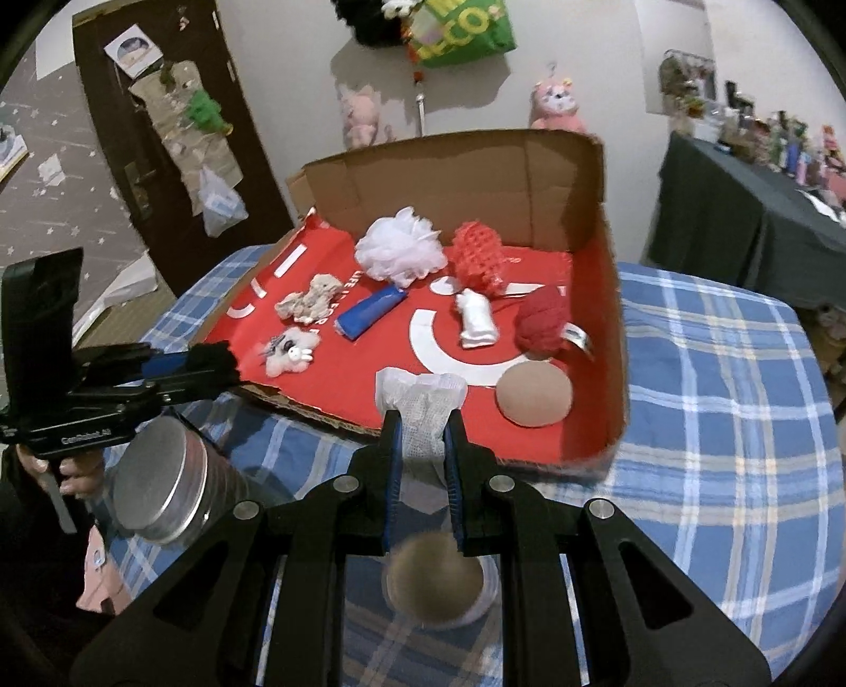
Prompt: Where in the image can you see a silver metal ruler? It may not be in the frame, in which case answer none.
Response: none

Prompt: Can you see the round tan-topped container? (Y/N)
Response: Y

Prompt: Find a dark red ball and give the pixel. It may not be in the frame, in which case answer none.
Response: (544, 320)

